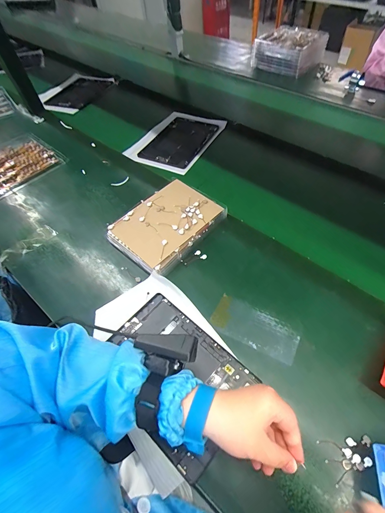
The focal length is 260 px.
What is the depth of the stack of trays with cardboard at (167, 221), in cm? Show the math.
Endpoints: (127, 257), (198, 191)
True span: about 21.0 cm
Apparent span = sqrt((198 - 127)^2 + (257 - 191)^2) = 97 px
Distance = focal length * true span / apparent span = 260 * 21.0 / 97 = 56.3 cm
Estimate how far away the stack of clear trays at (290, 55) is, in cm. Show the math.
Endpoints: (251, 51), (325, 51)
True span: about 29.7 cm
Apparent span = 325 - 251 = 74 px
Distance = focal length * true span / apparent span = 260 * 29.7 / 74 = 104.4 cm
